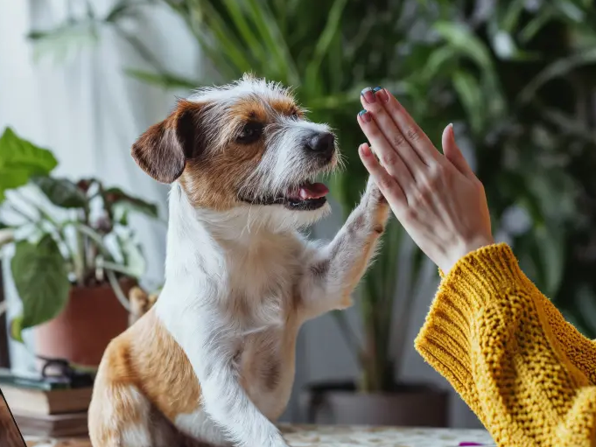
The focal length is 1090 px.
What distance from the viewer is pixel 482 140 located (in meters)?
2.34

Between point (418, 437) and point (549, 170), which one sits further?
point (549, 170)

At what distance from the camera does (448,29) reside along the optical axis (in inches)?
88.5

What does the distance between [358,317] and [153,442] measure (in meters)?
1.74

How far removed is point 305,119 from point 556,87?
4.16 ft

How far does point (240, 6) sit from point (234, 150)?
1359 millimetres

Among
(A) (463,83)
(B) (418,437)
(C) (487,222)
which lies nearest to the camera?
(C) (487,222)

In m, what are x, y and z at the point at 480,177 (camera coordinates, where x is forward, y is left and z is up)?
(2.34, -0.39, 0.10)

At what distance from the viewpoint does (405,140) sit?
1.08m

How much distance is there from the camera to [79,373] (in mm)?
1626

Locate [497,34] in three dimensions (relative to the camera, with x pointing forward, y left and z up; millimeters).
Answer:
(2361, -438, 415)

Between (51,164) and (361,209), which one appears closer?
(361,209)

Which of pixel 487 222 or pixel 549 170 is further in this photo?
pixel 549 170

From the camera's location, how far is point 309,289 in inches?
48.5

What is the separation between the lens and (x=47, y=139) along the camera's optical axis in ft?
7.86

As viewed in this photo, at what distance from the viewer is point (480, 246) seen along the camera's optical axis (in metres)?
1.04

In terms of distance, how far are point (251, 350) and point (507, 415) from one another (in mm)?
325

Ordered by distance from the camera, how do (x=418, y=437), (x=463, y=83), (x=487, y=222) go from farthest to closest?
(x=463, y=83) → (x=418, y=437) → (x=487, y=222)

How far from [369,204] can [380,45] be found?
1286mm

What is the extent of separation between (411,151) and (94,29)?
4.39 feet

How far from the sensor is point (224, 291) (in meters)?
1.17

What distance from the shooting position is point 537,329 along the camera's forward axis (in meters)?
0.98

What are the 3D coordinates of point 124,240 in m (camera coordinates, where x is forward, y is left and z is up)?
(1.85, 0.29, -0.03)
